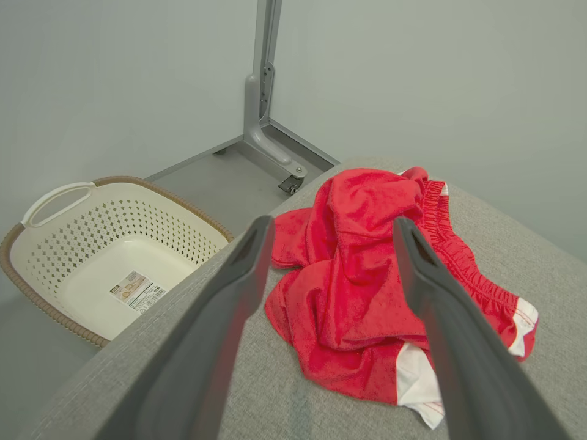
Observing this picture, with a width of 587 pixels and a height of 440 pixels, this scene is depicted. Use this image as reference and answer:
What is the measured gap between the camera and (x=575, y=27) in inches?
15.74

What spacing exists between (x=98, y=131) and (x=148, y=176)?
15.3 centimetres

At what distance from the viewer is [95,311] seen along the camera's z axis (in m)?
0.54

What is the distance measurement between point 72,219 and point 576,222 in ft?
3.07

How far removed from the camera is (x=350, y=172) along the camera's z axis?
0.27 metres

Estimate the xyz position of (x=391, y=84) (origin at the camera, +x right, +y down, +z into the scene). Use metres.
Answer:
(0.218, -0.302, 0.634)

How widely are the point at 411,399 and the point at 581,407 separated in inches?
5.66

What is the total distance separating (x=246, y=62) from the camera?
2.230 ft

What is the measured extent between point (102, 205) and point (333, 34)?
59.6cm

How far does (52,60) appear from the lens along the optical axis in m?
0.41

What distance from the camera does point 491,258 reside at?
11.42 inches

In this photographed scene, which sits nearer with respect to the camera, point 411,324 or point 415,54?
point 411,324

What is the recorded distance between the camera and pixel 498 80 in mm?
504

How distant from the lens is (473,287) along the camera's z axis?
0.23 metres

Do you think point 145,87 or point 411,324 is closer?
point 411,324

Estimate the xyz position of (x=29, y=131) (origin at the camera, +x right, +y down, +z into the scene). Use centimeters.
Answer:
(-37.0, -12.4, 43.8)

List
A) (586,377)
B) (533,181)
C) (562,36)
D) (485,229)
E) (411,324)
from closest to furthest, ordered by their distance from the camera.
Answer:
(411,324) → (586,377) → (485,229) → (562,36) → (533,181)
